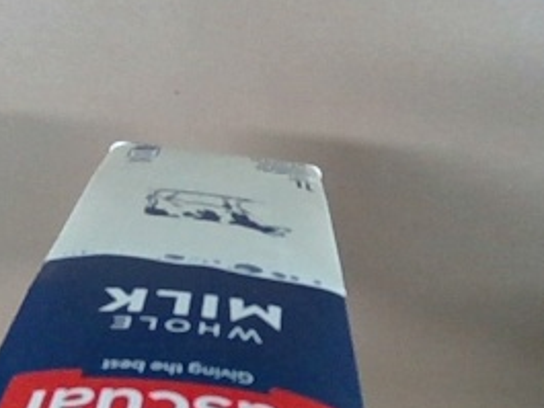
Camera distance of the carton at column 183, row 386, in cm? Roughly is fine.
13 centimeters
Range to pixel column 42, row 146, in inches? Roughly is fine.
17 inches
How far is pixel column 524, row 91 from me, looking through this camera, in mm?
441 millimeters
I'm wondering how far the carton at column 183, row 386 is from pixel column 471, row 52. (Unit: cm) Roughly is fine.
34 centimeters
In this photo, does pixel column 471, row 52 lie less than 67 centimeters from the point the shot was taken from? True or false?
true
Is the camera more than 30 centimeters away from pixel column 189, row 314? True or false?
false
